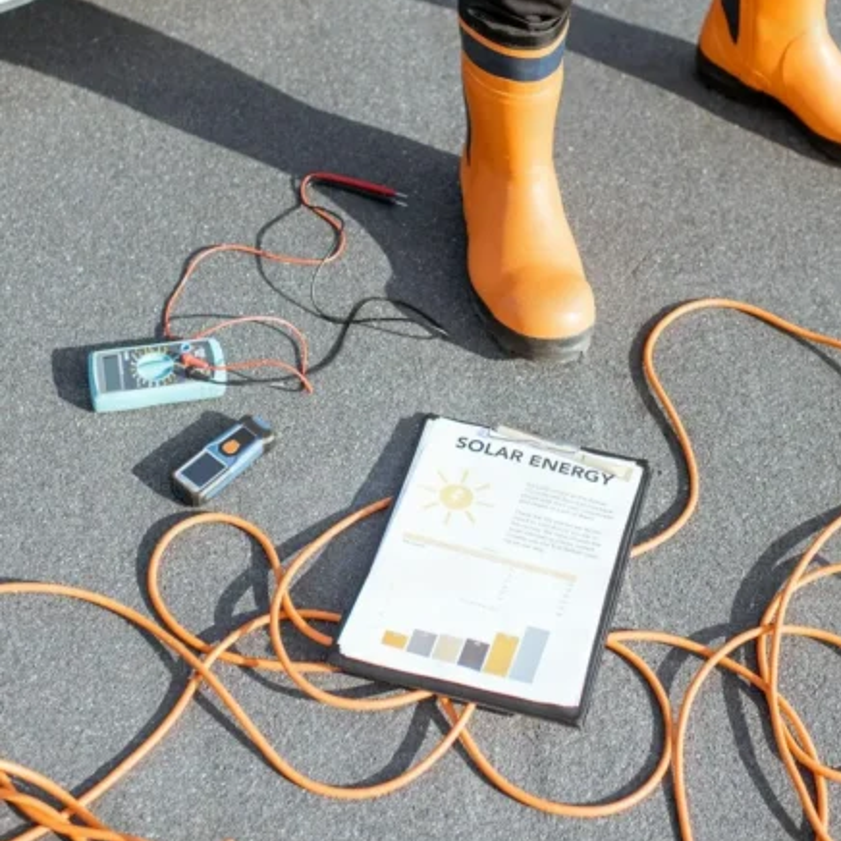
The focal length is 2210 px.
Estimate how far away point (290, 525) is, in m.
2.06
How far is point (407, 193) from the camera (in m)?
2.33
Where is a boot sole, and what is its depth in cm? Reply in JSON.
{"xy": [814, 137], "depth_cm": 238.6}
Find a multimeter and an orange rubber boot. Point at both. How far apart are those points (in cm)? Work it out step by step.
Multimeter: pixel (155, 375), depth ≈ 212.6 cm
Orange rubber boot: pixel (521, 205), depth ≈ 220.4 cm
Gap across the image ≈ 39.0 cm
Depth gap = 220.4 - 212.6 = 7.8 cm
Total distance = √(gap across the image² + depth gap²) = √(39.0² + 7.8²) = 39.8 cm
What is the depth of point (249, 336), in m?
2.20
